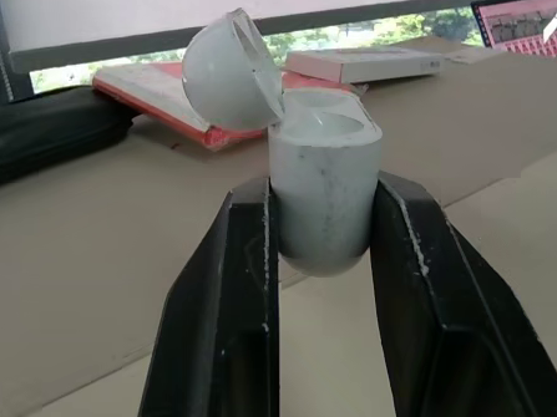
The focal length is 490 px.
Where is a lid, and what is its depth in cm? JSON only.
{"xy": [229, 74], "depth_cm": 8.0}
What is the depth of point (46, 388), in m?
0.20
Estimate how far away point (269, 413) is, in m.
0.06
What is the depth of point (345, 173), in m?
0.08
